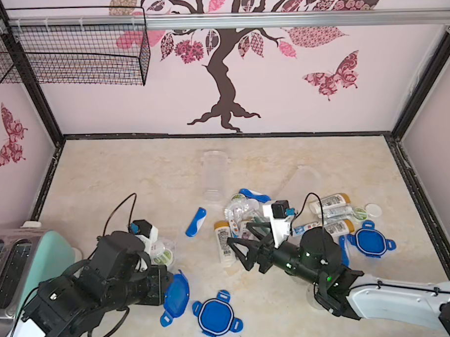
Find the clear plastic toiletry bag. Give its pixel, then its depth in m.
(240, 209), 1.020 m
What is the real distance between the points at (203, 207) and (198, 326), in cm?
33.1
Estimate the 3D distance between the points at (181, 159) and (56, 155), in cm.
45.4
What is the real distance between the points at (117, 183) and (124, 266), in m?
0.61
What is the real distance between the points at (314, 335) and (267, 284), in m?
0.16
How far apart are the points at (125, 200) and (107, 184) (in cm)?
60.7
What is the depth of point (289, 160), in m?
1.17
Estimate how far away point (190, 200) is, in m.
1.08
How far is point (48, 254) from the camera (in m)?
0.77
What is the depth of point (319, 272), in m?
0.69
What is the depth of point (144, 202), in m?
1.07
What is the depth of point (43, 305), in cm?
47.5
